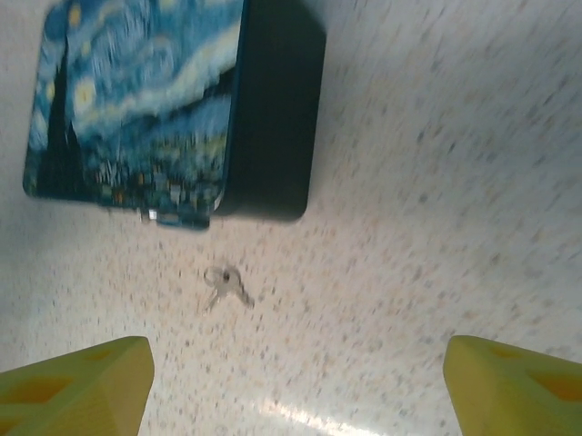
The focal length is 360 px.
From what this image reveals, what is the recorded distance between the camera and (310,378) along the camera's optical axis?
0.649 ft

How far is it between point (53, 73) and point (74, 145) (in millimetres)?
59

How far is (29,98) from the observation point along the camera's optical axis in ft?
1.29

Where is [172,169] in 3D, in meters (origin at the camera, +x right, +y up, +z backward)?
(-0.054, 0.023, -0.159)

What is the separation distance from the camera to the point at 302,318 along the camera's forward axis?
204 millimetres

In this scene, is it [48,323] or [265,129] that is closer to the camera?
[265,129]

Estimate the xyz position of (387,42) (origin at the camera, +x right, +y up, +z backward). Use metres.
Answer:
(0.052, 0.098, -0.192)

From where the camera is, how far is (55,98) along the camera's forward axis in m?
0.22

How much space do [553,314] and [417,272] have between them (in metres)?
0.06

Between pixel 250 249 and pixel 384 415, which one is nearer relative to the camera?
pixel 384 415

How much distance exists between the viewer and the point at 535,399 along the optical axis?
61 millimetres

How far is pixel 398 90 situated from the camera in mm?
187

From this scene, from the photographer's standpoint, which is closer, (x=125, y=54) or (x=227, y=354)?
(x=125, y=54)

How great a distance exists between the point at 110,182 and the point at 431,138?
16.4 cm

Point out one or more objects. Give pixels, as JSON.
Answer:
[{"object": "padlock", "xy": [177, 218]}]

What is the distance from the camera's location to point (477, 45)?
0.17 m

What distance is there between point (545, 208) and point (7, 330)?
0.48 metres

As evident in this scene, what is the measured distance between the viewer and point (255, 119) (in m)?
0.16
